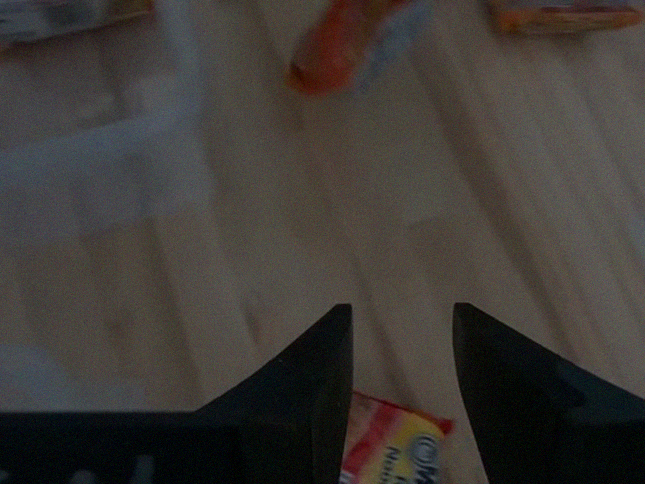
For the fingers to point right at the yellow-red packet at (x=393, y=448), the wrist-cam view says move down.
